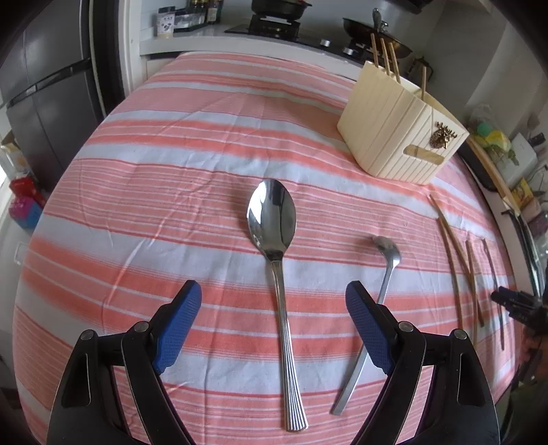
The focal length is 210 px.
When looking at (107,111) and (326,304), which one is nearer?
(326,304)

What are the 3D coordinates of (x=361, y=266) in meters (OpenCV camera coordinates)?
(0.082, 0.037, 0.179)

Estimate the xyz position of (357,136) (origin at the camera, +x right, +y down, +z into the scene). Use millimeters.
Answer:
(116, -123, 252)

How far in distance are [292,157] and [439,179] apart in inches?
12.09

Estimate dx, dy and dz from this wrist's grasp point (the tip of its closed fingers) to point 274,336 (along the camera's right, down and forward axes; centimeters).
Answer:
(0.2, 4.3, 0.5)

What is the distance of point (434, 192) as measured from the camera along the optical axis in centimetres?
27.8

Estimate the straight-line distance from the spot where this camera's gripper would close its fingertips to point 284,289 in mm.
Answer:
29

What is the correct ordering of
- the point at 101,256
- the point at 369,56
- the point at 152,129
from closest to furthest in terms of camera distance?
1. the point at 101,256
2. the point at 152,129
3. the point at 369,56

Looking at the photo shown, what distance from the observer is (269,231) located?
0.167 meters

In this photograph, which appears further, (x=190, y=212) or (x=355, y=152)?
(x=355, y=152)

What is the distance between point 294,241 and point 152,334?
0.134 metres

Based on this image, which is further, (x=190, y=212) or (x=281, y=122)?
(x=281, y=122)

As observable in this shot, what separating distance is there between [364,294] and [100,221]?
0.211m

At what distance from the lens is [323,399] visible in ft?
0.376

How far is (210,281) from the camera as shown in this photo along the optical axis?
5.78 inches

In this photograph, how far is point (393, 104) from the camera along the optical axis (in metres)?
0.179

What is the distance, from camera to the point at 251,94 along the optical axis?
0.299 meters

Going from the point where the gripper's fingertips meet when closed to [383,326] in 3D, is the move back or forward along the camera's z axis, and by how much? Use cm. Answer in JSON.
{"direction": "back", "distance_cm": 6.0}

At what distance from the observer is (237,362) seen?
0.121 metres

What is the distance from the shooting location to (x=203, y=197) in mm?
182

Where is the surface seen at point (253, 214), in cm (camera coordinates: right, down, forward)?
(-1.5, -0.9, 17.0)

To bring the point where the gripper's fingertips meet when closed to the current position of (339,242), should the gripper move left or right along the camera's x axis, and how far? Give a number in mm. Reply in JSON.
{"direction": "right", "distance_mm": 62}

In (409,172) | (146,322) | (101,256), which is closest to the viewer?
(146,322)

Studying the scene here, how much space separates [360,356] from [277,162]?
0.206 metres

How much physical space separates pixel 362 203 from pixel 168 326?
8.55 inches

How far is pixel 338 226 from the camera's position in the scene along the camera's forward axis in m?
0.197

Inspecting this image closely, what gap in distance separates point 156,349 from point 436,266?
11.11 inches
